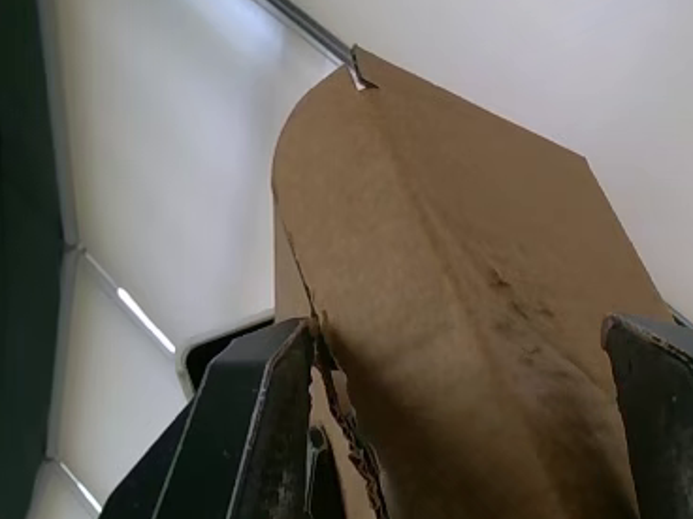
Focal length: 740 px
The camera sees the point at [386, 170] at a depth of 10.6 cm.
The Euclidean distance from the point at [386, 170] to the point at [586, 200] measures 6.3 cm.
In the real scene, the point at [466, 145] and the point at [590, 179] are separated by 4.9 cm, point to point.
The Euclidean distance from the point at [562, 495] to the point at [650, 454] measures 1.1 cm.
